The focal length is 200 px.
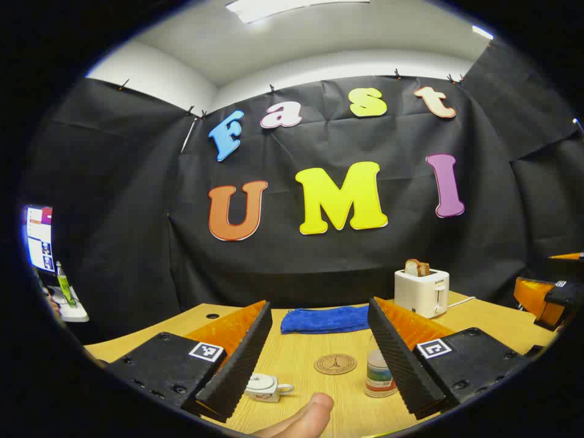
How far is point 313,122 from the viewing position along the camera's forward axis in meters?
0.814

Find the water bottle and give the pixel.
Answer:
(379,374)

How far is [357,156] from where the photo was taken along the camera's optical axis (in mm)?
749

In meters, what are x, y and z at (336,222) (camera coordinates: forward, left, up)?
(0.722, -0.167, -0.014)

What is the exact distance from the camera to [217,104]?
3.782 ft

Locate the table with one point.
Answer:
[480, 325]

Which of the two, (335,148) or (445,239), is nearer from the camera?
(445,239)

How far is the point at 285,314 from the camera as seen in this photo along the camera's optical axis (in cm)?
65.9

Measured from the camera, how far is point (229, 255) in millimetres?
788

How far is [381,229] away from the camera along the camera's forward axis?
675mm

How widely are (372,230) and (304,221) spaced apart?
26.5 centimetres

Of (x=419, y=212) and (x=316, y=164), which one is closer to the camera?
(x=419, y=212)

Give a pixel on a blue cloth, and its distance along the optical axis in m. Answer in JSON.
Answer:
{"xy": [324, 319], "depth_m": 0.523}

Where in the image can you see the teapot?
[264,387]

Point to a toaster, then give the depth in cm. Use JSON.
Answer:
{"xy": [422, 292], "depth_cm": 38.9}

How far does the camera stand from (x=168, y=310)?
75.3 cm

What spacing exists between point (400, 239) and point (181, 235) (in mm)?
981

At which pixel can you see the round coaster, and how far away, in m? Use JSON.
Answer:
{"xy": [335, 364], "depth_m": 0.307}

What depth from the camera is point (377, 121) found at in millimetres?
737

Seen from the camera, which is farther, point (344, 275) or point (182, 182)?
point (182, 182)

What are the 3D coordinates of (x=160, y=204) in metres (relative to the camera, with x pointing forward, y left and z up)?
(0.861, 0.702, 0.087)

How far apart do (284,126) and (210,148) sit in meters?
0.432

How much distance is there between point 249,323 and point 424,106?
1182 millimetres
